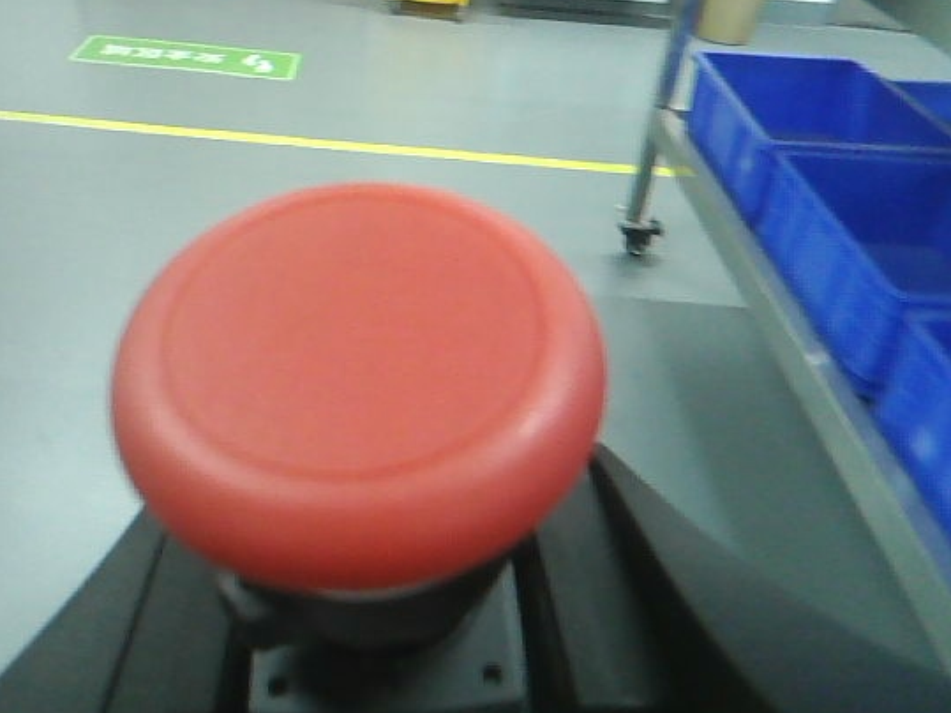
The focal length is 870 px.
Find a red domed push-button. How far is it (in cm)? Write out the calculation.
Pixel: (357, 385)
Edges: (111, 409), (605, 364)
Apparent span = √((605 - 111)² + (409 - 364)²) = 496 px
Real span ≈ 4.3 cm
Distance = focal length × real span / apparent span = 870 × 4.3 / 496 = 7.5 cm
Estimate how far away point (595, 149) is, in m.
2.744
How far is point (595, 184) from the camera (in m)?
2.528
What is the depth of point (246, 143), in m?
2.570
